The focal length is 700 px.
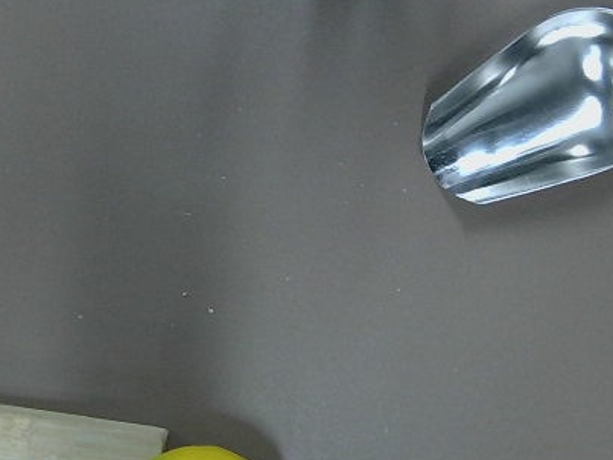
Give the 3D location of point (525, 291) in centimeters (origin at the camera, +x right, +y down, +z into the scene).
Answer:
(13.9, 3.9, 44.5)

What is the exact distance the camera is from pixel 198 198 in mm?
442

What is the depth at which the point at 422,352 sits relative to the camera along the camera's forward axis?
44.3 centimetres

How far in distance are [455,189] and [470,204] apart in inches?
0.68

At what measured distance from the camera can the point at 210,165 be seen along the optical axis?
17.41 inches

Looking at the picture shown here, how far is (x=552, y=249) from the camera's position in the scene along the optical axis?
44.6 centimetres

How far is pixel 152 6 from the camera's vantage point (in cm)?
44.3

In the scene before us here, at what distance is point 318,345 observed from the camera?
0.442 meters

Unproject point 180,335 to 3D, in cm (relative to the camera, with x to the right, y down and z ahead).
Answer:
(-7.8, 6.5, 44.0)

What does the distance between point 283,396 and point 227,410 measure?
0.116 feet

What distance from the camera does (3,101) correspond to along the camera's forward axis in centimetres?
44.0

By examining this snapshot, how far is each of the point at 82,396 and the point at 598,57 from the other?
37.4 centimetres

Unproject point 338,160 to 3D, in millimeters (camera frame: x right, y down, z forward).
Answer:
(20, -44, 444)

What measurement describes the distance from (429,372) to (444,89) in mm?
180

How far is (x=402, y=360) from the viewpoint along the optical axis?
44.3cm

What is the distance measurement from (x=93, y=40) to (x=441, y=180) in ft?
0.774

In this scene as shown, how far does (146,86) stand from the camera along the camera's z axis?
1.451 ft

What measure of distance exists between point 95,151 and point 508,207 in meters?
0.263
